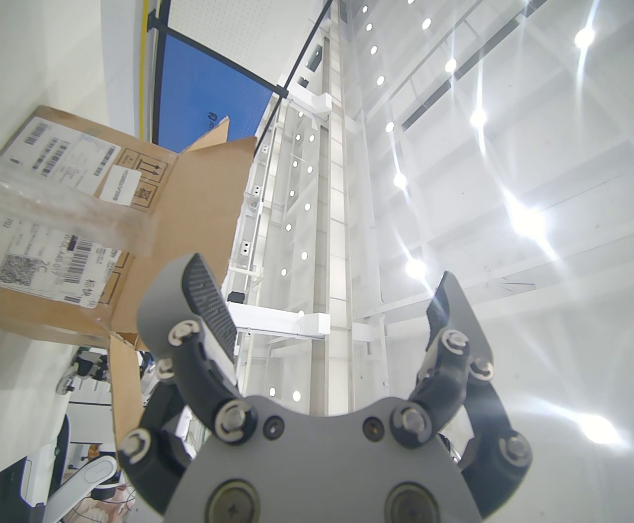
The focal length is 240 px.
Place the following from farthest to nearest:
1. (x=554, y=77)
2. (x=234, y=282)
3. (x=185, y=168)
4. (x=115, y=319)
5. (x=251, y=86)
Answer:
(x=234, y=282) > (x=554, y=77) > (x=251, y=86) > (x=185, y=168) > (x=115, y=319)

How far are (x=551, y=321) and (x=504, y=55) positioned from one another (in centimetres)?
401.7

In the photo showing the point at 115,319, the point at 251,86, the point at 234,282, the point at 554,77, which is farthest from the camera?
the point at 234,282

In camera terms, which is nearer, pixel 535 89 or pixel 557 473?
pixel 557 473

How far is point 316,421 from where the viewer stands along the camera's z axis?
0.184ft

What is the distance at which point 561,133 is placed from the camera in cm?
279.8

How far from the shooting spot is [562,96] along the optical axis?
2737 mm

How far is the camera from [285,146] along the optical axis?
7378 mm

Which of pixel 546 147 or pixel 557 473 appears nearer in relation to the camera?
pixel 557 473

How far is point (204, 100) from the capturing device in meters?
2.194

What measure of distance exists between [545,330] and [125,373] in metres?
4.134

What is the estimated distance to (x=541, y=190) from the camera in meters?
3.023

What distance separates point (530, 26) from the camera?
114.99 inches

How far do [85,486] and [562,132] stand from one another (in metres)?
5.640

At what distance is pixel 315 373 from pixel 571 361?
4.005 metres

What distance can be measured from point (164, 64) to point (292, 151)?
578.7 cm

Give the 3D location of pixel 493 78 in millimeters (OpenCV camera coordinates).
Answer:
(2679, -2907, 3484)

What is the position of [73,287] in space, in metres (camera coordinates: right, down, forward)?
(-0.228, 0.024, 0.201)

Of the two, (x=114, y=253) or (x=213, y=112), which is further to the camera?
(x=213, y=112)

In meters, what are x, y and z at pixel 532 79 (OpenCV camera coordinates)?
(2.964, -2.604, 3.022)

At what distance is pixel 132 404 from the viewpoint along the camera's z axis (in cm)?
23.9

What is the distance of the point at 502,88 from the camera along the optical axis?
336.2 cm

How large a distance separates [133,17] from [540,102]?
4591 mm
